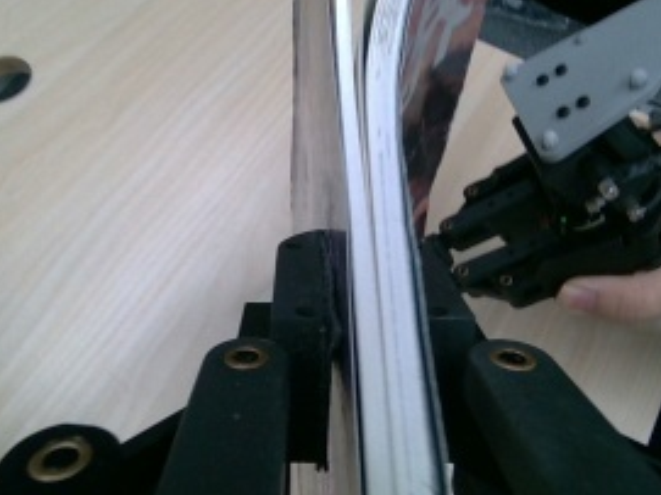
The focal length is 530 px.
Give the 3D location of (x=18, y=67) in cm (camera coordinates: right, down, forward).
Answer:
(-25.6, -14.8, 42.0)

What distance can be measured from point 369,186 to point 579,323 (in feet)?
1.020

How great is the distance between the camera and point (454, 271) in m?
0.260

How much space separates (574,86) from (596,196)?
0.146 ft

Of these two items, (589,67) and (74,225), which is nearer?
(589,67)

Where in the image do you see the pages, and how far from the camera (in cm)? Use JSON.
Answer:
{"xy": [386, 237], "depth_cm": 7.4}

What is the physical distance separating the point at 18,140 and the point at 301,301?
38.5 centimetres

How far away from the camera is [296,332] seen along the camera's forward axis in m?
0.080

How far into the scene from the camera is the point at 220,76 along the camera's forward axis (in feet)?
1.372

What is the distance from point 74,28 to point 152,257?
0.234 metres

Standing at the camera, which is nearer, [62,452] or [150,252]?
[62,452]

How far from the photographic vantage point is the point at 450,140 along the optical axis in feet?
1.306

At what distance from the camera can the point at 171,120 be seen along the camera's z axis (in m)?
0.397

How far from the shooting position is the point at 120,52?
1.395 feet

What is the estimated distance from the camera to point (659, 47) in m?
0.185

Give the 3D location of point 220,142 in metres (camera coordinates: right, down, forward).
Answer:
(-0.082, -0.078, 0.390)

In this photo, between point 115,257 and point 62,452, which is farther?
point 115,257

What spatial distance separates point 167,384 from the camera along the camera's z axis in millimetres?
311
